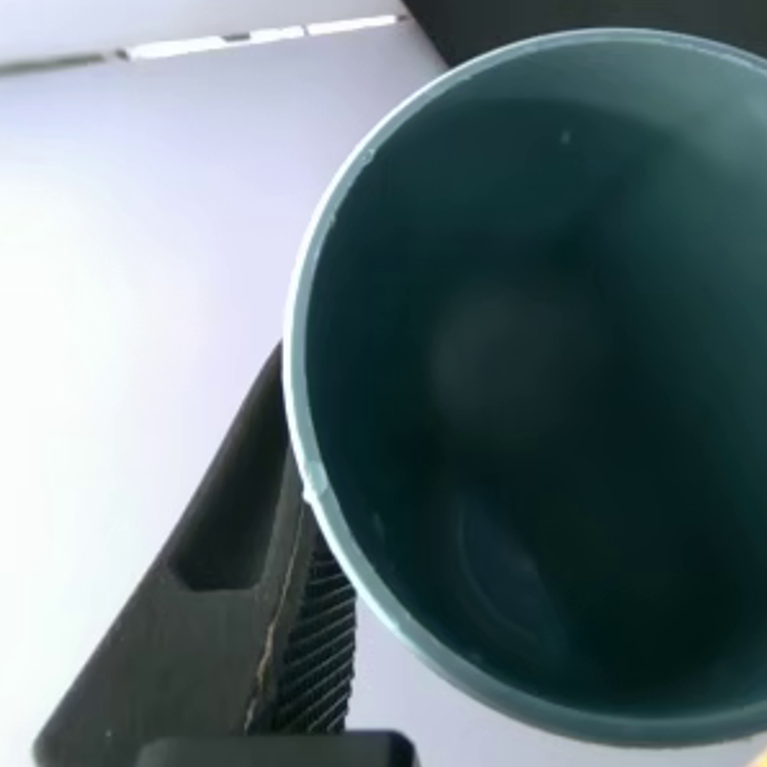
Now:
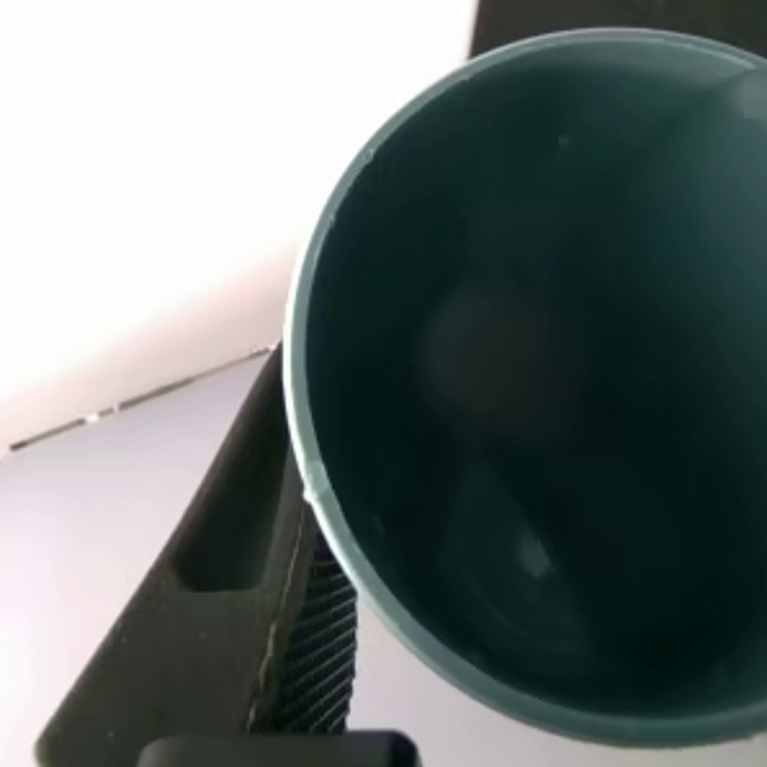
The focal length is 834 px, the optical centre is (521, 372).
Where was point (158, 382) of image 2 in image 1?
[7, 53]
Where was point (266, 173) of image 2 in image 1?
out of view
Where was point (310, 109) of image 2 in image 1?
out of view
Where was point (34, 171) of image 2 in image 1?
out of view
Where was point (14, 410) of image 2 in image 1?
out of view
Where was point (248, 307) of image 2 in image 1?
out of view
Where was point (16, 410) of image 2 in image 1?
out of view
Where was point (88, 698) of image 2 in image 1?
on the gripper
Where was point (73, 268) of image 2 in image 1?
out of view
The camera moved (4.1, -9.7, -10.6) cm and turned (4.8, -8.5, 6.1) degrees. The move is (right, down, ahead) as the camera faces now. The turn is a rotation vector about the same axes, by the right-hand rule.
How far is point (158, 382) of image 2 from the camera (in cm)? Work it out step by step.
Match in image 1: (7, 53)
Lens distortion: small
With the camera's turn undone = (7, 53) rotated by (-4.8, 8.5, -6.1) degrees = (151, 195)
Disparity in y = 195 - 382 = -187 px
Pixels from centre = 195 - 372 = -177 px
Depth = (focal length * move down - pixels from centre * move ahead) / disparity = (834 * (-9.7) - (-177) * (-10.6)) / (-187) = (-8089.8 - 1876.2) / (-187) = -9966 / (-187) = 53.3 cm
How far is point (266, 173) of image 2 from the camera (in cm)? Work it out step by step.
Match in image 1: out of view, so can't triangulate
Depth by eye: about 43.7 cm
